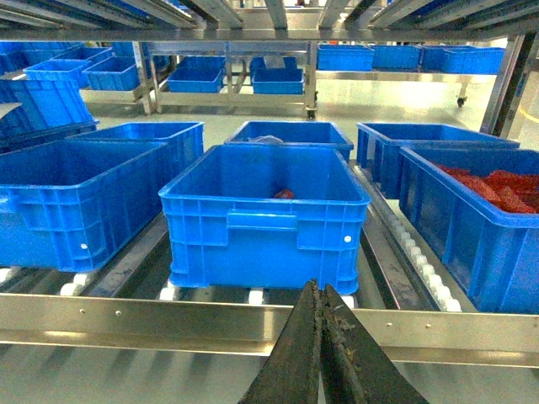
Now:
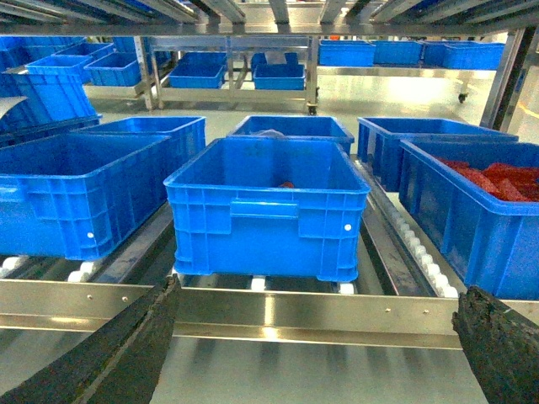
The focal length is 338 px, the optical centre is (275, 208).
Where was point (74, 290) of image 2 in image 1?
[66, 304]
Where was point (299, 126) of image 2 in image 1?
[298, 132]
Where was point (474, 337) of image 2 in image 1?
on the gripper
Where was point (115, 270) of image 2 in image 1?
[109, 283]
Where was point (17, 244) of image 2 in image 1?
[8, 255]
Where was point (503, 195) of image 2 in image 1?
[505, 204]
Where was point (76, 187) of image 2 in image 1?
[69, 197]
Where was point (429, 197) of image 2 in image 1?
[430, 205]
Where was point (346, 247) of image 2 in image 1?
[346, 259]
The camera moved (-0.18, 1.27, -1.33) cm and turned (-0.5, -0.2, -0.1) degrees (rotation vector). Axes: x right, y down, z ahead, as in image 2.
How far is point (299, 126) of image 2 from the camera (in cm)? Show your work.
Match in image 1: (298, 132)
Lens distortion: small
With the camera's turn undone = (298, 132) rotated by (0.5, 0.2, 0.1) degrees = (299, 129)
Parallax in y = 129 − 126 = 3 px, too small to triangulate
Estimated depth ≈ 133.3 cm
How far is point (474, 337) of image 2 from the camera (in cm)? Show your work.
Match in image 1: it moves with the camera, so can't triangulate
Estimated depth ≈ 9.0 cm
